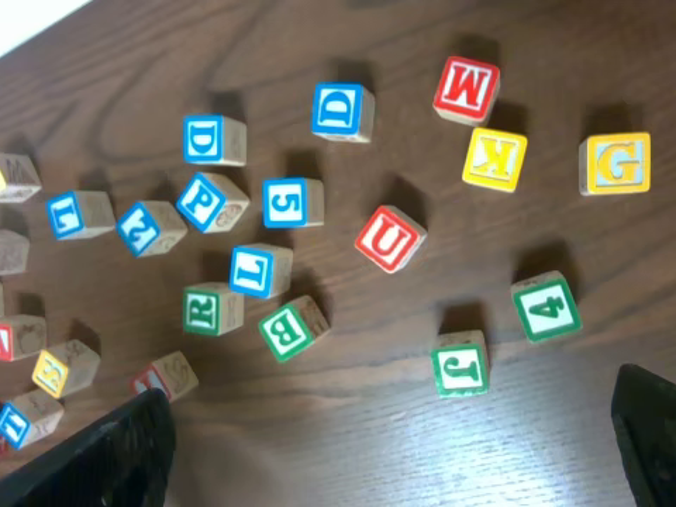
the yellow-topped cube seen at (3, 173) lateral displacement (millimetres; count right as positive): -296
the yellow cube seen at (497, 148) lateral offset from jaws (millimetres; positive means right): +64
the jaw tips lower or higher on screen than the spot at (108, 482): higher
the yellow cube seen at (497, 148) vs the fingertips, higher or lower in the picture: higher
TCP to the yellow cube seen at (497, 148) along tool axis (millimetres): 180
